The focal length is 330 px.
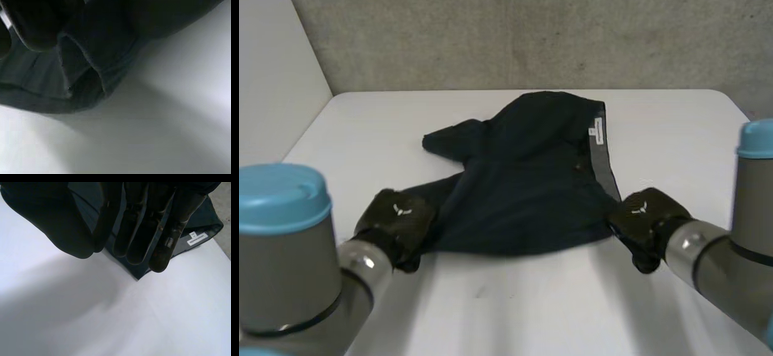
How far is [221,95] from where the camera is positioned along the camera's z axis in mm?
225

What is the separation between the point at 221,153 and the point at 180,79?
59 millimetres

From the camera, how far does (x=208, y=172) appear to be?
7.97 inches

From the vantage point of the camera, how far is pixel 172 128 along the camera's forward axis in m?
0.22

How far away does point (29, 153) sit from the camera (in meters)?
0.26

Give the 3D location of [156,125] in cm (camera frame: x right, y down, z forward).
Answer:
(2.7, 2.6, 23.0)

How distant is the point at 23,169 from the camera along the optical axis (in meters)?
0.26

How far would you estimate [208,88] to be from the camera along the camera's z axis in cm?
23.0

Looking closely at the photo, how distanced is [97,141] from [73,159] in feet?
0.07

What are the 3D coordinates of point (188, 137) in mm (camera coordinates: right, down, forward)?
(46, 31, 217)

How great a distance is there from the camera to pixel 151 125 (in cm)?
23.1

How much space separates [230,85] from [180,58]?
4.1cm

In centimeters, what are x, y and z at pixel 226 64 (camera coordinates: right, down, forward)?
(7.6, -1.6, 23.5)

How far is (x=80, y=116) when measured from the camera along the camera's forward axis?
25.8cm

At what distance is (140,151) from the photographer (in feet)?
0.73
